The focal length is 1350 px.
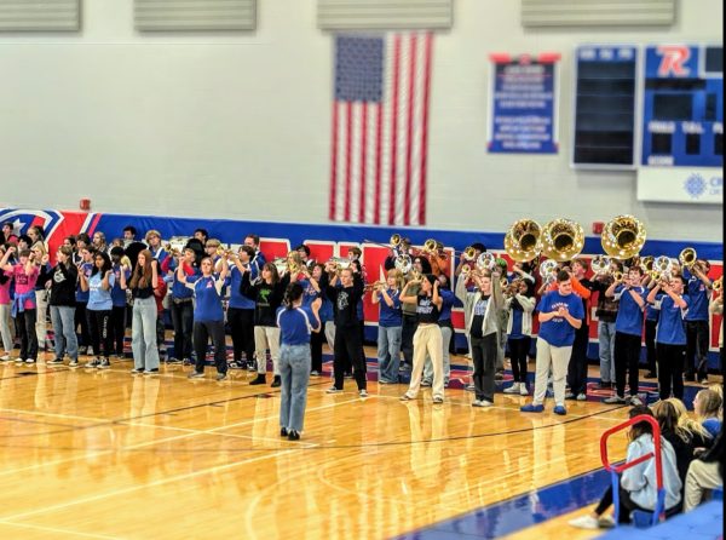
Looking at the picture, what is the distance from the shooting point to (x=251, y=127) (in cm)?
2461

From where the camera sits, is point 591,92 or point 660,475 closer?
point 660,475

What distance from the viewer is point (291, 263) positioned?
18812mm

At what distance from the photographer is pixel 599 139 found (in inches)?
843

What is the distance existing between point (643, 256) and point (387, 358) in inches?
186

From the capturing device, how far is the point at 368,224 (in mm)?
23719

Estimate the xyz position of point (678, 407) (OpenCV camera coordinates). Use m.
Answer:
(2.67, 1.16, 11.40)

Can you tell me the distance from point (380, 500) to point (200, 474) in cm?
205

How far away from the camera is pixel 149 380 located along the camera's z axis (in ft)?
63.7

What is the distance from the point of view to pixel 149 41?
25375 mm

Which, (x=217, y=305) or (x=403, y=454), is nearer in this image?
(x=403, y=454)

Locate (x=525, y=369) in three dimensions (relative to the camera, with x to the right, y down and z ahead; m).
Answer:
(2.30, 1.41, 19.00)

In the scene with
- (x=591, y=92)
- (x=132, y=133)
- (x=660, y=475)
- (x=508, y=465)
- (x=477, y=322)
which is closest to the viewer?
(x=660, y=475)

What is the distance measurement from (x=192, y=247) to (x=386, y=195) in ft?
11.5

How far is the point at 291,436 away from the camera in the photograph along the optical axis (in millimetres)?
15094

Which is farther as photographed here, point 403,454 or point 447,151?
point 447,151

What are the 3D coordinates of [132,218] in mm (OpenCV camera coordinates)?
(-4339, -968, 25344)

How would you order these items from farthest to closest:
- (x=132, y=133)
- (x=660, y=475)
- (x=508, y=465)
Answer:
(x=132, y=133)
(x=508, y=465)
(x=660, y=475)

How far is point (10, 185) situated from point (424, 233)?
9007 mm

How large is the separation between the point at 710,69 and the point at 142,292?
361 inches

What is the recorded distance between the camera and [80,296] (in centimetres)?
2138

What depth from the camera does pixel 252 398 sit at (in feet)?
59.0

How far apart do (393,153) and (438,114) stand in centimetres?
106
